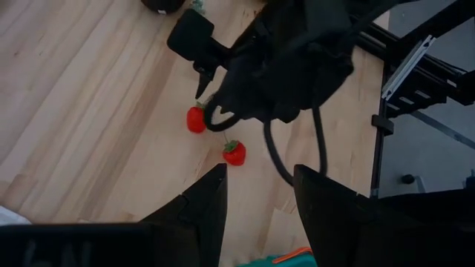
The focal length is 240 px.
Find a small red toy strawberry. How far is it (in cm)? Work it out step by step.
Position in the image: (234, 148)
Endpoints: (232, 164), (237, 140)
Size in the image = sqrt((237 - 232)^2 + (164 - 140)^2) = 25 px
Physical size: about 4.0 cm
Depth = focal length * physical size / size in the image = 240 * 4.0 / 25 = 38.4 cm
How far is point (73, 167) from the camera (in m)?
0.342
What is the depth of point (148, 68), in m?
0.415
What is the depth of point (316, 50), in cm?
17.0
